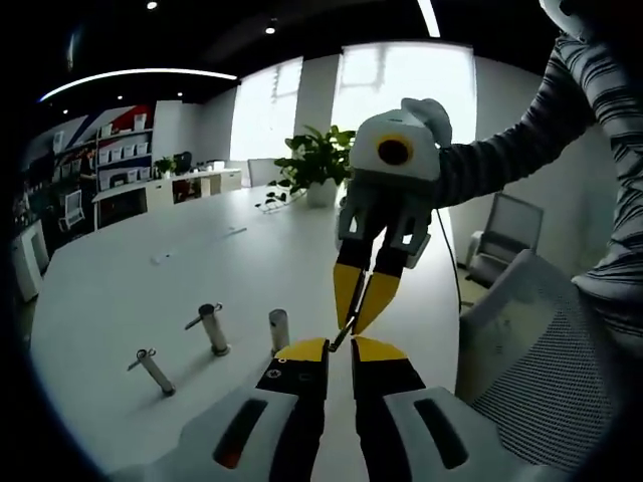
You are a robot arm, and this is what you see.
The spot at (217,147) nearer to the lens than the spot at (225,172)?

no

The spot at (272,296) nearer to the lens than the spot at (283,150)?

yes

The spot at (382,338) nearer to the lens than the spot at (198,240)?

yes

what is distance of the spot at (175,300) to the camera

26.6 cm

